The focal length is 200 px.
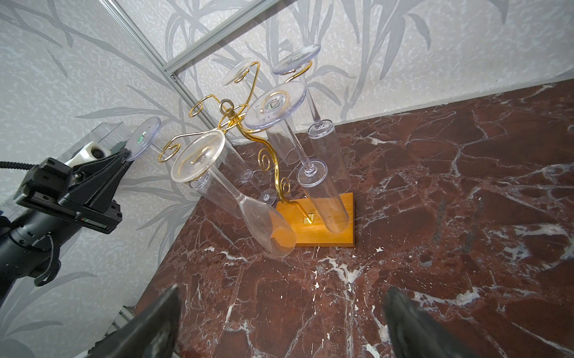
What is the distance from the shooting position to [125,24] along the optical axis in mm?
695

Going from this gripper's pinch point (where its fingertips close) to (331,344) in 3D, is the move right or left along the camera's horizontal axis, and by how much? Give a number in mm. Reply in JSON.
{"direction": "right", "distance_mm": 91}

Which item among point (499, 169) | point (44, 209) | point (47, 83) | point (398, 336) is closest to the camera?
point (398, 336)

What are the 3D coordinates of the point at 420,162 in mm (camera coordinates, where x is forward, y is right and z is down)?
(466, 327, -40)

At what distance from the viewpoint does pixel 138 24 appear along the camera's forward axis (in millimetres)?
708

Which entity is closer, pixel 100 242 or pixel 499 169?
pixel 499 169

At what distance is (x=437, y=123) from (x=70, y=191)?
712 millimetres

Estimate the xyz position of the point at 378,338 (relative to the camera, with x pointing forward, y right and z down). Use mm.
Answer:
(323, 160, 238)

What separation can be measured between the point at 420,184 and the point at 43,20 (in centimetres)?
105.9

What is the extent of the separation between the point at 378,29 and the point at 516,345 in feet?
1.97

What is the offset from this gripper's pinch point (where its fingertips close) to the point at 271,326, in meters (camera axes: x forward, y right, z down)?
(0.321, -0.016, 0.232)

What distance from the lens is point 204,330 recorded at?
1.586 feet

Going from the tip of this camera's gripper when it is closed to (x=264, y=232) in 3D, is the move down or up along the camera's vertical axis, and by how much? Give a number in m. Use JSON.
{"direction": "down", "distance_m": 0.022}

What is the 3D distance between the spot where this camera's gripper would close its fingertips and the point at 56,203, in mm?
312

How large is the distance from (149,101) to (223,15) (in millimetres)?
416

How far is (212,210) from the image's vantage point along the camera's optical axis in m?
0.76

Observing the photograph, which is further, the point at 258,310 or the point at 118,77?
the point at 118,77

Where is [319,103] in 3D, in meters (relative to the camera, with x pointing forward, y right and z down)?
(0.709, 0.140, -0.252)

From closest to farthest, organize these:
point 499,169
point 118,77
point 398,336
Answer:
point 398,336
point 499,169
point 118,77

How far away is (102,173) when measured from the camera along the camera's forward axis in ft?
0.86

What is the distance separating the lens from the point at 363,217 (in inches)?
17.94

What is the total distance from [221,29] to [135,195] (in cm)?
60.2

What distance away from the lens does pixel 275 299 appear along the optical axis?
44.3cm

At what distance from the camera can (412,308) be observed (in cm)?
7.5

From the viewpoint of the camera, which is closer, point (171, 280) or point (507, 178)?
point (507, 178)

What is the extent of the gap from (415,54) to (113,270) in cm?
107.9

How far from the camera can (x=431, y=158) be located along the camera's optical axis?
1.504ft
